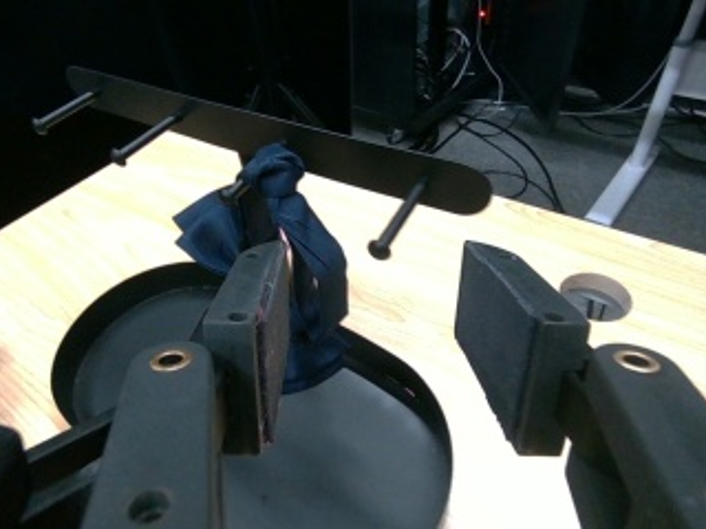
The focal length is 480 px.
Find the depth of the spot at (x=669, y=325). About 14 inches
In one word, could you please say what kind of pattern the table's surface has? Woodgrain
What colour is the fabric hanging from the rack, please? The fabric is dark blue.
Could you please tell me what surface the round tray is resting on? A light wooden tabletop
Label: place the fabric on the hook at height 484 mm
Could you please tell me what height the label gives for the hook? 484 mm
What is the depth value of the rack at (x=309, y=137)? About 8 inches
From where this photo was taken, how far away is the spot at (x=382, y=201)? About 19 inches
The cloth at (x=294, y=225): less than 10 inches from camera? Yes
